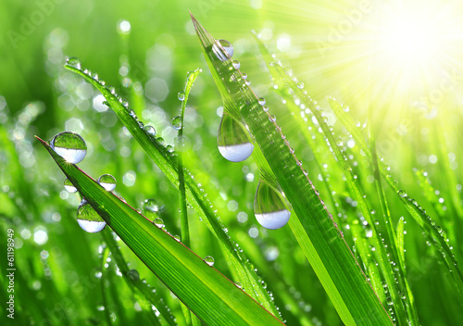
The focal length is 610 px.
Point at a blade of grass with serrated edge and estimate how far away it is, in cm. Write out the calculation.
Position in the image: (193, 194)
Opposite edges: (68, 65), (278, 315)
Apparent size = √((278 - 68)² + (315 - 65)²) = 326 px
Physical size ≈ 4.1 cm
Depth = focal length × physical size / apparent size = 610 × 4.1 / 326 = 7.7 cm
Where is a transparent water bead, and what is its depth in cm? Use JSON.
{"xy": [269, 207], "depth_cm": 7.0}
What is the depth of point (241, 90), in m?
0.070
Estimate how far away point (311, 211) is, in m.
0.067
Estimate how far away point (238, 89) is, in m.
0.070
